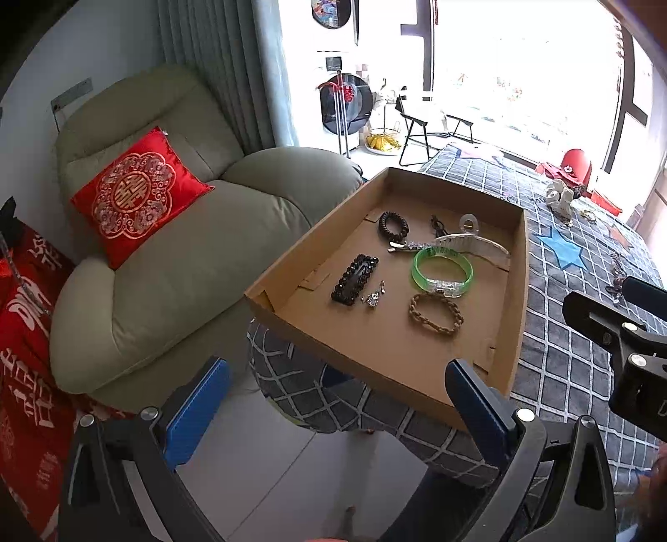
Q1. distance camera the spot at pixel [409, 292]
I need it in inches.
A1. approximately 11.1 inches

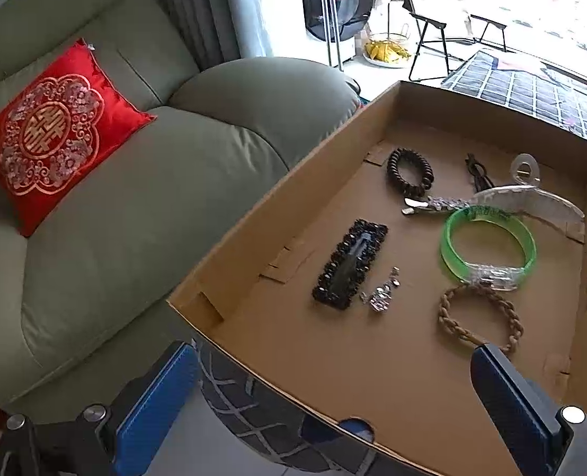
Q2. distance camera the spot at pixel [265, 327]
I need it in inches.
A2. approximately 8.3 inches

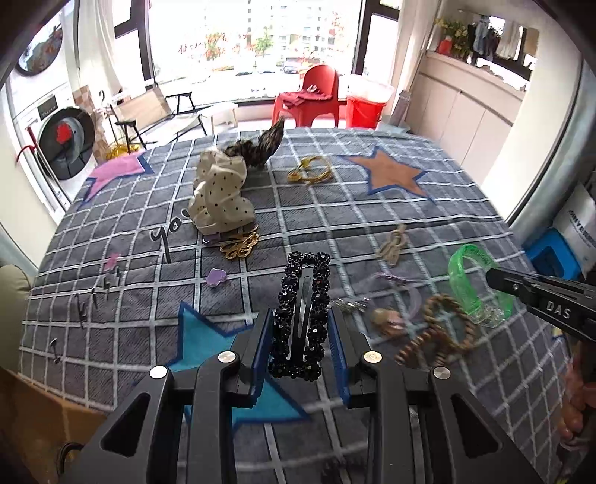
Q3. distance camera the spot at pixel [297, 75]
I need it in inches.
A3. approximately 59.1 inches

